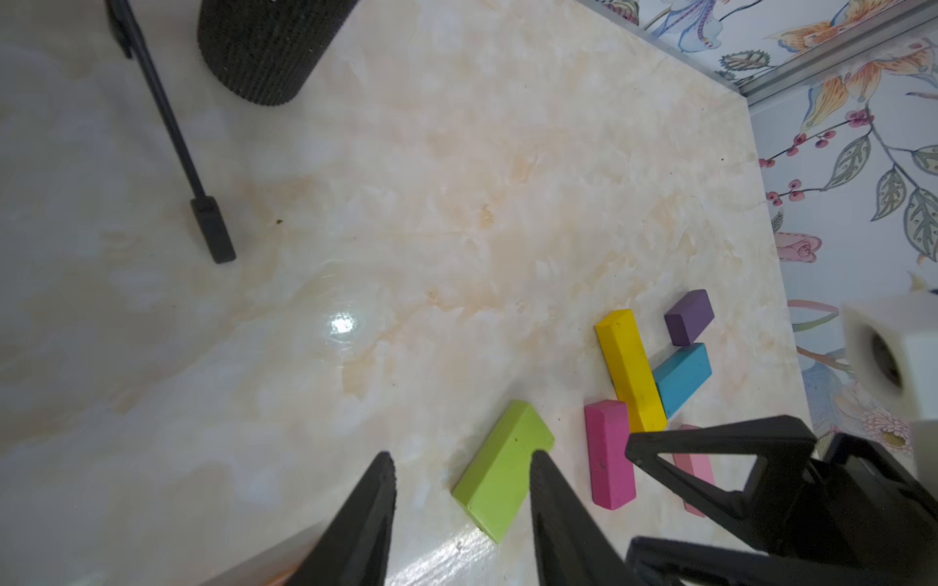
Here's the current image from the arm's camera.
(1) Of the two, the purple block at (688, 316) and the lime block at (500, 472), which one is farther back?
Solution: purple block
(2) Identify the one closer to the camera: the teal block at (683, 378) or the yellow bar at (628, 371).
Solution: yellow bar
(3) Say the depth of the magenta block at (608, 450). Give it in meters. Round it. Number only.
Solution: 0.22
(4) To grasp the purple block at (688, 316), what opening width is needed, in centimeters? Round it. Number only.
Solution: 4
